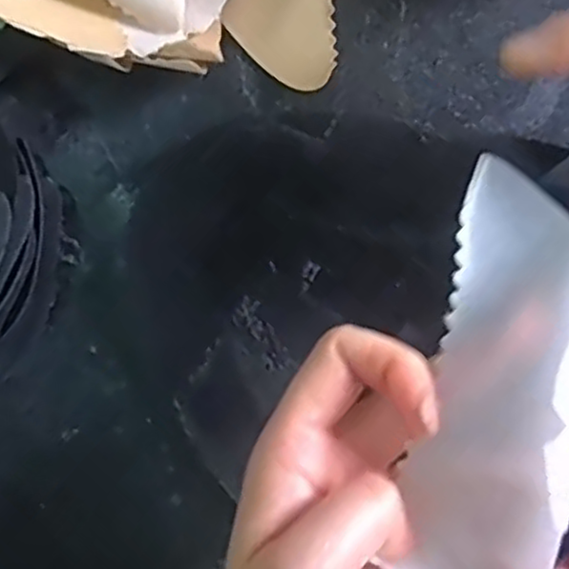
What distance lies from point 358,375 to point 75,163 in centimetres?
17.2

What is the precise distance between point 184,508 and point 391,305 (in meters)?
0.122

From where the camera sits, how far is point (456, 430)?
9.50 inches

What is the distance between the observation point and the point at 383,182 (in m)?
0.315

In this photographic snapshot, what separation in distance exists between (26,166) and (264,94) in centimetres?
11.0

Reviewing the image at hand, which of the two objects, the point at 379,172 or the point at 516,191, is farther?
the point at 379,172

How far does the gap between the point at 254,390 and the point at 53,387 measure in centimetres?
8.7

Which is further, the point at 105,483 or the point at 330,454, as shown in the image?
the point at 105,483

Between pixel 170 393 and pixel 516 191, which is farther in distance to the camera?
pixel 170 393

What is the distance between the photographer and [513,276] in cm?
24.2

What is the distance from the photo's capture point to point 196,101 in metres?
0.324

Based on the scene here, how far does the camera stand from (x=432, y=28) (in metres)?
0.322

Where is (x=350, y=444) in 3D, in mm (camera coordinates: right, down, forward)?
(22, 52, 250)

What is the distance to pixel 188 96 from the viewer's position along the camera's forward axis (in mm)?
324

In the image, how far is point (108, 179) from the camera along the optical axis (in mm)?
324

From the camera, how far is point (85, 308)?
322 mm

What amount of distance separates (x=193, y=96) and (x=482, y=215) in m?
0.151

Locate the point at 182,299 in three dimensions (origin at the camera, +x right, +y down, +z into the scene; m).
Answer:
(-0.044, 0.005, 0.317)

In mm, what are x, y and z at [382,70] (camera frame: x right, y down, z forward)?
(46, -101, 323)

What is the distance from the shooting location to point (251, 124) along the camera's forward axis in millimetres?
311

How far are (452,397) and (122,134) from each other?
18.7cm
